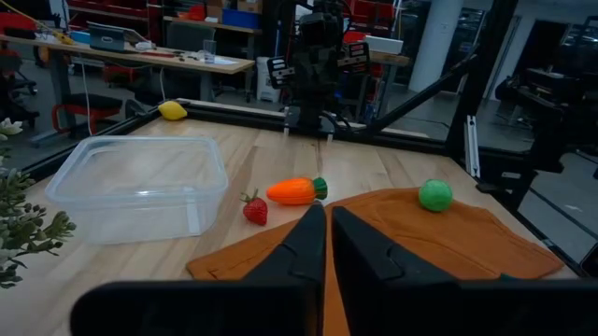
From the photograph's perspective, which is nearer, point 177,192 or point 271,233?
point 177,192

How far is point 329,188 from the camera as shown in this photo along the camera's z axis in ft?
1.701

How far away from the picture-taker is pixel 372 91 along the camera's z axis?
3.944 metres

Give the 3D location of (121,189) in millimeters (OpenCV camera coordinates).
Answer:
(-250, 25, 420)

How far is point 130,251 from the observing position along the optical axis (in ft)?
1.065

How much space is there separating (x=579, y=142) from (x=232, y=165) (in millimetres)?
768

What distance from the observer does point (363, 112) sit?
3958mm

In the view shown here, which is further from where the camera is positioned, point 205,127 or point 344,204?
point 205,127

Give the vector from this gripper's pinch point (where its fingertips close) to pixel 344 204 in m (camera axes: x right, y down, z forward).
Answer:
(0.056, 0.032, 0.351)

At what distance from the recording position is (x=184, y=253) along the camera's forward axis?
0.330 metres

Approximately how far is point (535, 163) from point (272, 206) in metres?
0.655

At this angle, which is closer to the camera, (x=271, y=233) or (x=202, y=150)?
(x=271, y=233)

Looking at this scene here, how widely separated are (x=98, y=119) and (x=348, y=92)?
2.778 meters

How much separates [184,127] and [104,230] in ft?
1.424

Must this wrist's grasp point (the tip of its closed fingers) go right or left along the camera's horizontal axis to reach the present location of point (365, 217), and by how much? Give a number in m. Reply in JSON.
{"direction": "right", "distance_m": 0.083}

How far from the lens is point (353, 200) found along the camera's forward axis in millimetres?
479

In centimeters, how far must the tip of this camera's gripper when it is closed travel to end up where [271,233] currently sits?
28.1

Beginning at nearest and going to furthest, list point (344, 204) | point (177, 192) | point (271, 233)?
point (177, 192) < point (271, 233) < point (344, 204)

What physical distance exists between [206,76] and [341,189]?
2.470 meters

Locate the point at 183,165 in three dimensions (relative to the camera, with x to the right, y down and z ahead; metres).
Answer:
(-0.190, -0.009, 0.488)

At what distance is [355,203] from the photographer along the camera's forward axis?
467mm

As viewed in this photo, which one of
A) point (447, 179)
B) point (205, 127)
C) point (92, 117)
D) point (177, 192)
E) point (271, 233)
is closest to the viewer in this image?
point (177, 192)

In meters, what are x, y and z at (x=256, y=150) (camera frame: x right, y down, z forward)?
(-0.093, -0.043, 0.638)

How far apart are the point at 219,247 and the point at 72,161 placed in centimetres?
19.5

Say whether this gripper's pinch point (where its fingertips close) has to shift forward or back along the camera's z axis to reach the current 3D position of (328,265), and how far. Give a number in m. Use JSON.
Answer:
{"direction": "forward", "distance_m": 0.225}

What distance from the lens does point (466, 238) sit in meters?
0.431

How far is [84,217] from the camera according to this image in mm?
305
